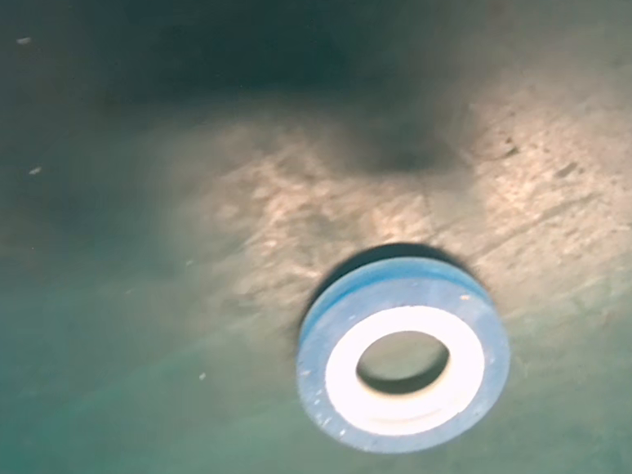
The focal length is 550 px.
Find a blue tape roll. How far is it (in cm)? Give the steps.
Location: (390, 296)
Endpoints: (296, 355), (509, 355)
Apparent span = 509 - 296 = 213 px
True span: about 5.5 cm
Distance = focal length * true span / apparent span = 550 * 5.5 / 213 = 14.2 cm
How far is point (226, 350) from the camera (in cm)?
14.1
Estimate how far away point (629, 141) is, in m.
0.125
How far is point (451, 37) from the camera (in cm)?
11.0
